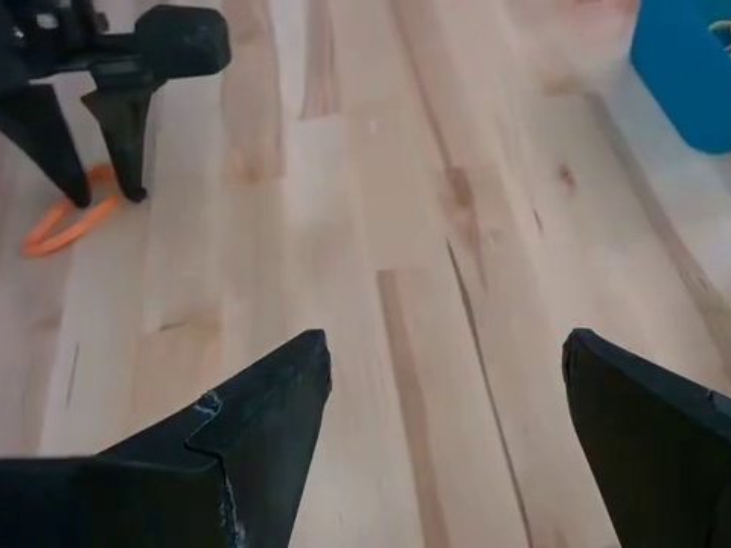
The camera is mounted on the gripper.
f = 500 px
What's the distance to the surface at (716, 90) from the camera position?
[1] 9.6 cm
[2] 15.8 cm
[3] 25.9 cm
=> 3
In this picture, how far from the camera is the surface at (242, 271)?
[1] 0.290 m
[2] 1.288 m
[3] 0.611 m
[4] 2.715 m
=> 1
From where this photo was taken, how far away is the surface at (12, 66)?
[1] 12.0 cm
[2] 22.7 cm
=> 2
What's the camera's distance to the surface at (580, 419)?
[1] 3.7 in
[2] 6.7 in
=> 1
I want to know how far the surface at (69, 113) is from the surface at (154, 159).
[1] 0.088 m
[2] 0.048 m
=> 1
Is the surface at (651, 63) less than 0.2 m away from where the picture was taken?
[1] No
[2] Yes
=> 1
